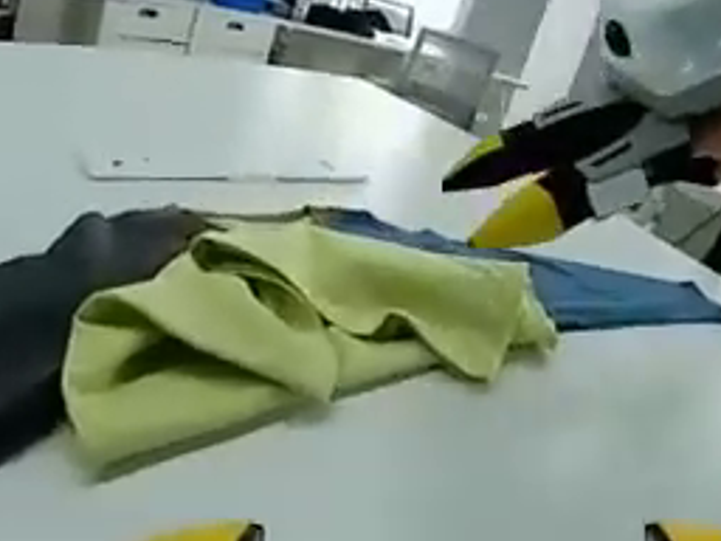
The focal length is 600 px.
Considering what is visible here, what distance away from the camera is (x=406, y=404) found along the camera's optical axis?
29.6 cm

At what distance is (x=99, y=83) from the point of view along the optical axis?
69.5 centimetres

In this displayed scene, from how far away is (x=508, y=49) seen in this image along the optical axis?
422.0cm

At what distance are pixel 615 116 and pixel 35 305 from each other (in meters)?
0.339

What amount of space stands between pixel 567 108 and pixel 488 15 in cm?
449.2

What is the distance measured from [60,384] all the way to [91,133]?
14.41 inches

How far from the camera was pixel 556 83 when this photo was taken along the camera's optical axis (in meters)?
4.417

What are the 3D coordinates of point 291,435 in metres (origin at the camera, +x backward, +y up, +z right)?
(-0.253, -0.071, -0.031)

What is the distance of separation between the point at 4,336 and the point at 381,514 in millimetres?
190

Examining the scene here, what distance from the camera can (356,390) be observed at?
0.294m

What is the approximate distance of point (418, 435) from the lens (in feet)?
0.904

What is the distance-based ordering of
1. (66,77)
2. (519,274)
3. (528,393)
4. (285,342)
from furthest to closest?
(66,77) > (519,274) > (528,393) > (285,342)

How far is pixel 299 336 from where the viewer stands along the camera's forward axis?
0.955 ft

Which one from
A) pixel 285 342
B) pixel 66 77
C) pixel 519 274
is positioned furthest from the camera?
pixel 66 77

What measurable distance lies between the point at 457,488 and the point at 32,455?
0.179 m

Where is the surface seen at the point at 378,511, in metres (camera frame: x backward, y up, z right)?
(-0.225, -0.096, 0.005)

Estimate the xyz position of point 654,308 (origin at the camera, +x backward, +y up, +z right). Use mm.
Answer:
(-513, -36, 277)

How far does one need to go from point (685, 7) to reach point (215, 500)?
31.3cm

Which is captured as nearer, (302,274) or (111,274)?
(111,274)

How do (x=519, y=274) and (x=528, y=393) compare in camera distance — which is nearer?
(x=528, y=393)

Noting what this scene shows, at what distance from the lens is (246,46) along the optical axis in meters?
2.409

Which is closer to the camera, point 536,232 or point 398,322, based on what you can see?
point 536,232

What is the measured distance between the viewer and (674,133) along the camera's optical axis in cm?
27.9
